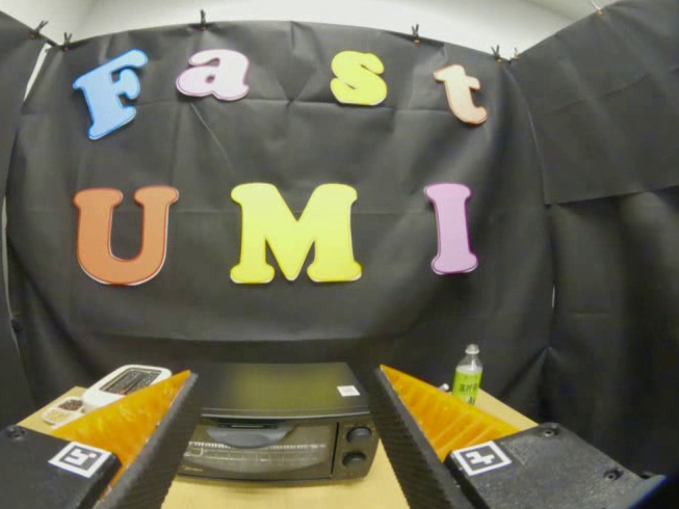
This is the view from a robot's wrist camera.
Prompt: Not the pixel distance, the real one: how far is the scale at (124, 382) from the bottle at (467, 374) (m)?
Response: 0.684m.

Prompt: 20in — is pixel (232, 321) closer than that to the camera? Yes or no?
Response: No.

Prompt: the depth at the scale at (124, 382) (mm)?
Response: 494mm.

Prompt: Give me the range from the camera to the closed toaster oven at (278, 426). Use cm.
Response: 40.1cm.

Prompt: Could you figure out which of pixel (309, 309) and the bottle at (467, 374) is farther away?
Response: Pixel (309, 309).

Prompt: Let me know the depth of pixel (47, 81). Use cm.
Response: 66.1cm.

